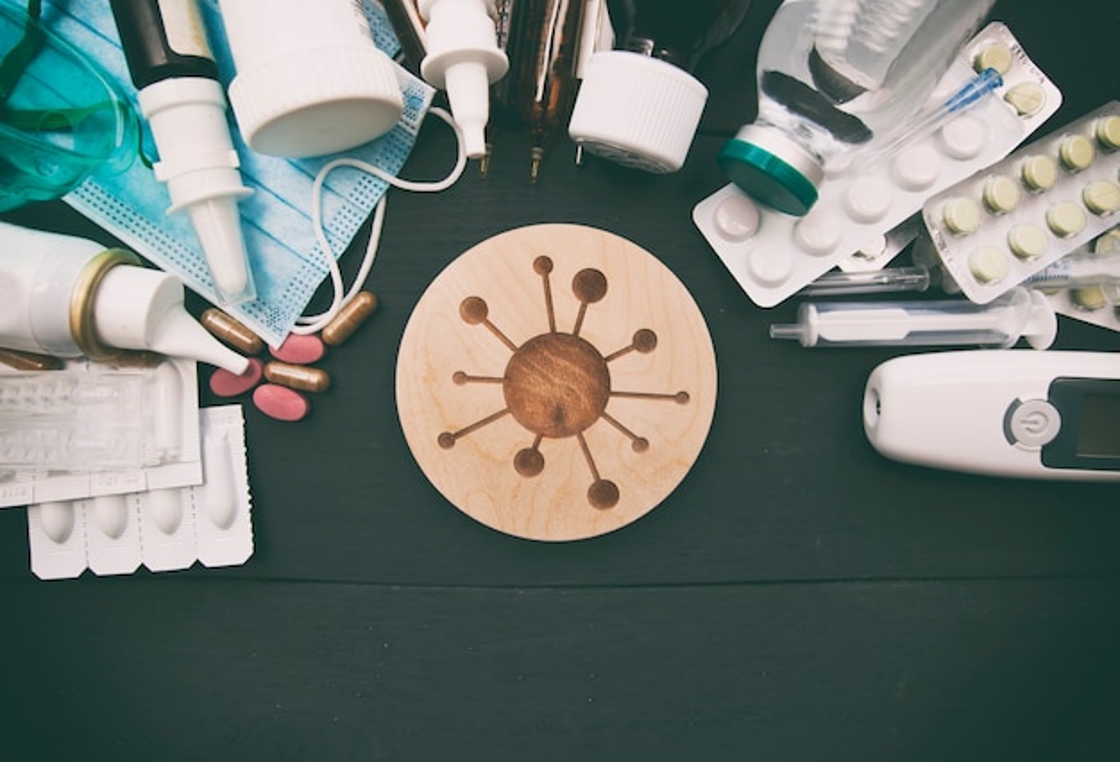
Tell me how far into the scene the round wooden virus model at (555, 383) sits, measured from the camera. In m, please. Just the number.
0.326
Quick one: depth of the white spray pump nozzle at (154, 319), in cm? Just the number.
31.3
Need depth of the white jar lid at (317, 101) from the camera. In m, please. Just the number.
0.292
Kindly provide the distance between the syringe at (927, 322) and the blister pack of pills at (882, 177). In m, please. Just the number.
0.049
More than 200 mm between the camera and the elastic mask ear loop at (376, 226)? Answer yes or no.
Yes
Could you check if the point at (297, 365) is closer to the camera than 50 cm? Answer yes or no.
Yes
